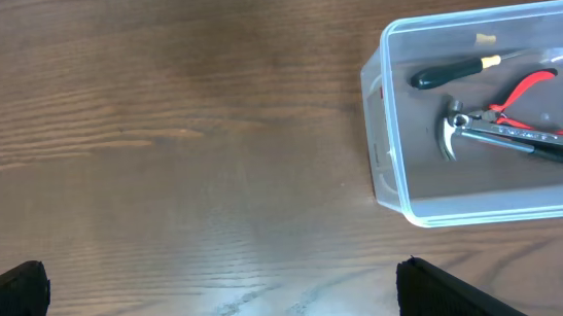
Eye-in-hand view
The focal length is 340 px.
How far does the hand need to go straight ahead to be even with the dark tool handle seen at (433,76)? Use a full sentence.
Looking down the gripper's axis, the fingertips are behind the dark tool handle seen at (433,76) by 30.4 cm.
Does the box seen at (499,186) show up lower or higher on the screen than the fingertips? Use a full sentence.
The box seen at (499,186) is higher in the frame.
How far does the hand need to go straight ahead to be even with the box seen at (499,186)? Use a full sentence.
Looking down the gripper's axis, the fingertips are behind the box by 25.7 cm.
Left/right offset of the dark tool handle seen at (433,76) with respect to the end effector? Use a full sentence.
In the left-right direction, the dark tool handle seen at (433,76) is displaced from the claw by 22.1 cm to the right.
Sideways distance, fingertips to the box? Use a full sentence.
Lining my fingers up with the box takes a sideways move of 30.3 cm to the right.
